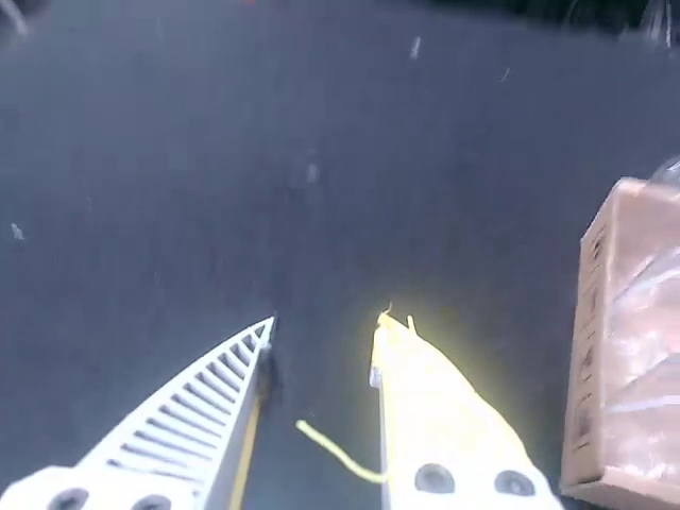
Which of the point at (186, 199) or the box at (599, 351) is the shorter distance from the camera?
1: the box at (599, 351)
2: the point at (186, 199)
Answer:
1
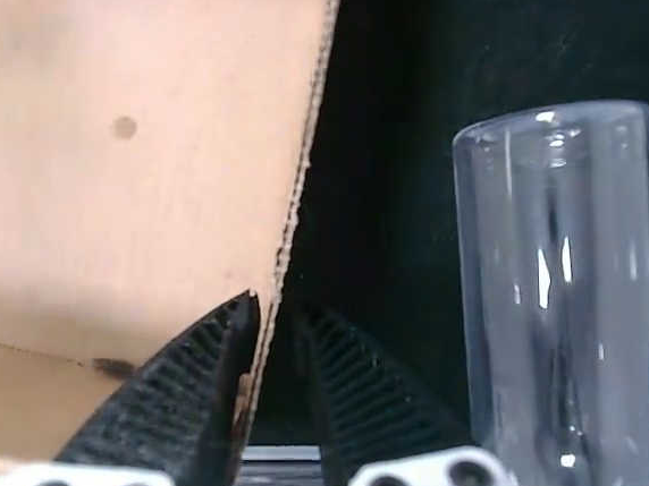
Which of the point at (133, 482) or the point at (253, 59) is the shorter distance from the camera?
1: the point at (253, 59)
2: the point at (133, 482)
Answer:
2
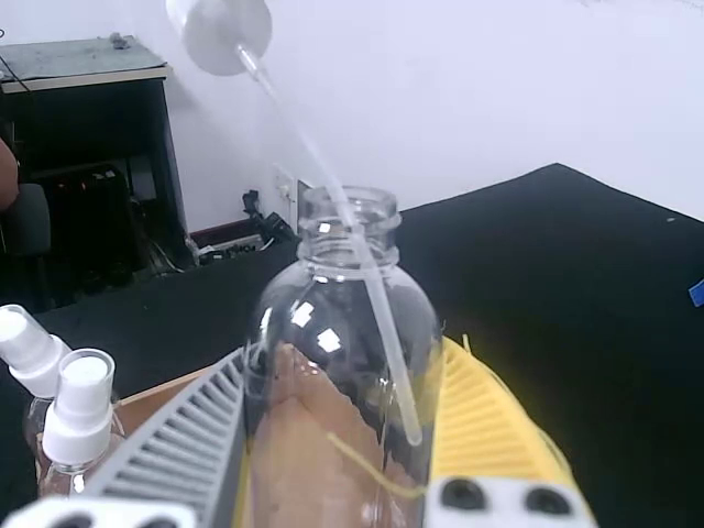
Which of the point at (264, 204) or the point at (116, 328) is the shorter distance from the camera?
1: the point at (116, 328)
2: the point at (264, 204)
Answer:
1
